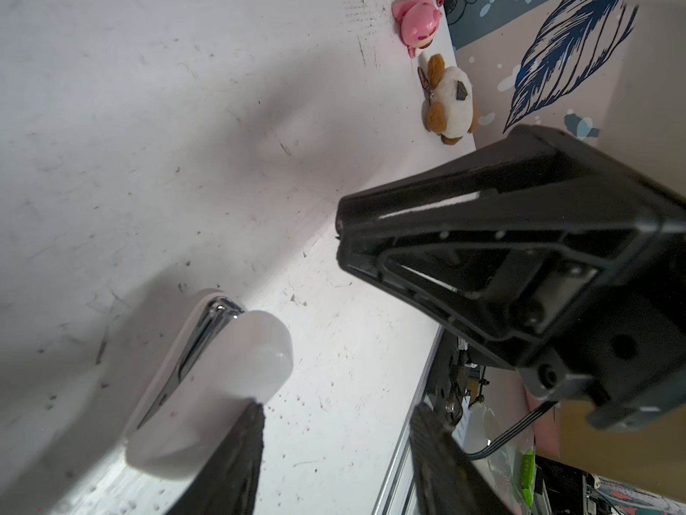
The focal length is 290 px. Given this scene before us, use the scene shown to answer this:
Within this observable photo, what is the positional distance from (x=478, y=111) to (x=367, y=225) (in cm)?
50.9

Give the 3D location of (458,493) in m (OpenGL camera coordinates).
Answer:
(0.024, -0.046, -0.063)

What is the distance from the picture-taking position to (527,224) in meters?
0.079

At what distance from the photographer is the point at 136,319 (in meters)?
0.107

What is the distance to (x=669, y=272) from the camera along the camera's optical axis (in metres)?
0.082

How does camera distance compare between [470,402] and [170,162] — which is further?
[470,402]

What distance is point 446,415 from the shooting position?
11.75 inches

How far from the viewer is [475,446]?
1.237 ft

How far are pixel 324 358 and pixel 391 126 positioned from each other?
196 mm

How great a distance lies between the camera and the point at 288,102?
169 mm

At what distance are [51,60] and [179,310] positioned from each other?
0.293ft

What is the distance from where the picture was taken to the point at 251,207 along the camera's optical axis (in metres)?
0.147

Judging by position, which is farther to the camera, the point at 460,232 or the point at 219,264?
the point at 219,264

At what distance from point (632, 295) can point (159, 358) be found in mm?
159

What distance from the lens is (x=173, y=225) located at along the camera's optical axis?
0.387 ft

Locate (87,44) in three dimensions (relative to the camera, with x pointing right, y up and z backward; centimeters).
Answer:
(-9.1, 7.0, -9.8)

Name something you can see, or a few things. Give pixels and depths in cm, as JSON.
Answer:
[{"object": "white stapler", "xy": [212, 379], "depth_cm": 8.9}]

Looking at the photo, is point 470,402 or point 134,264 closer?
point 134,264
